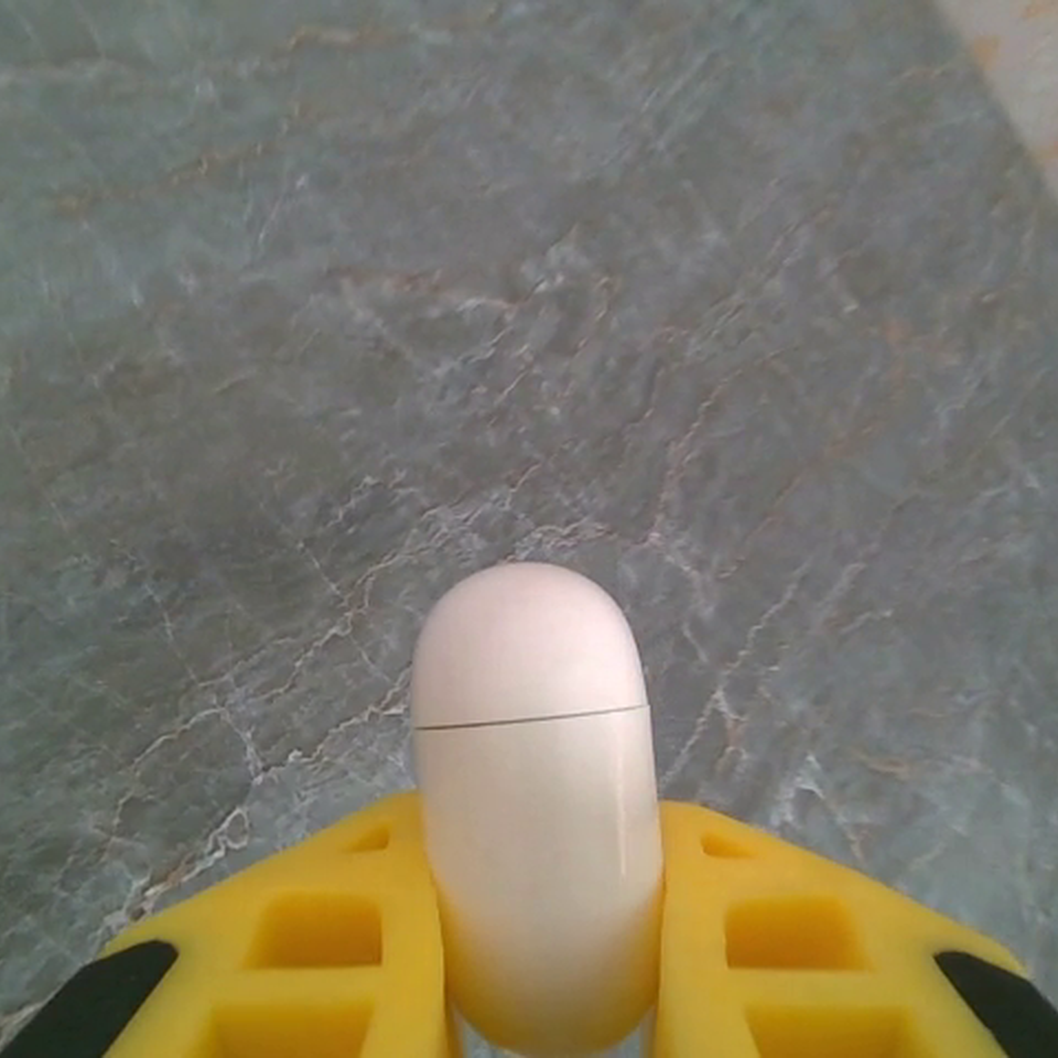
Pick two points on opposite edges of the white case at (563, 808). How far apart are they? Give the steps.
True span ≈ 1.9 cm
Edges: (425, 820), (656, 801)
Span in the image = √((656 − 425)² + (820 − 801)²) = 232 px
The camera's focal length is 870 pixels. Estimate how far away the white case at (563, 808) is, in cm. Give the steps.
Distance from the camera = focal length × true span / span in the image = 870 × 1.9 / 232 = 7.1 cm
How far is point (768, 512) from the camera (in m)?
0.252
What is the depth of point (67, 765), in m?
0.145
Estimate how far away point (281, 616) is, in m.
0.172
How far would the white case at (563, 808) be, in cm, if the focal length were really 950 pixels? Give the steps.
Distance from the camera = focal length × true span / span in the image = 950 × 1.9 / 232 = 7.8 cm
